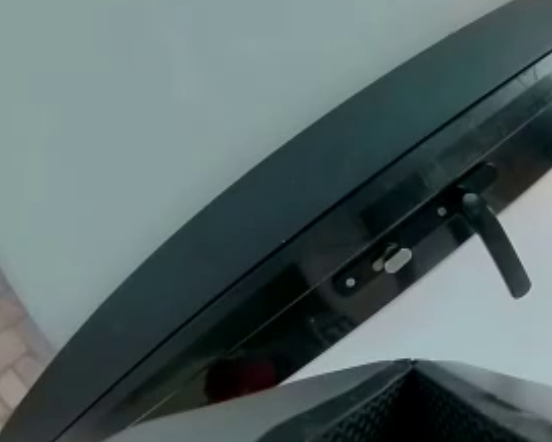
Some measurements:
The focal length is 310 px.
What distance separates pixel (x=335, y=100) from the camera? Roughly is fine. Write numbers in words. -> thirty-two centimetres
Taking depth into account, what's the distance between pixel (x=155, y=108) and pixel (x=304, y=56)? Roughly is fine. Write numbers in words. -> eighteen centimetres
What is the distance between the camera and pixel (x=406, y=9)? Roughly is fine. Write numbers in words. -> twenty-nine centimetres
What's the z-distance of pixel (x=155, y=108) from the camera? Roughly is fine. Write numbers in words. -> thirty-seven centimetres
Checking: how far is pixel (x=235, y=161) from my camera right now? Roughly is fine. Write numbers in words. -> thirty-five centimetres
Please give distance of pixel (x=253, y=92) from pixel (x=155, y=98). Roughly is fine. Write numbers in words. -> twelve centimetres
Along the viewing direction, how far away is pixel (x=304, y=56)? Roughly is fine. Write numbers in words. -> thirty-two centimetres
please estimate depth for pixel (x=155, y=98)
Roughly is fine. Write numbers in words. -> thirty-six centimetres
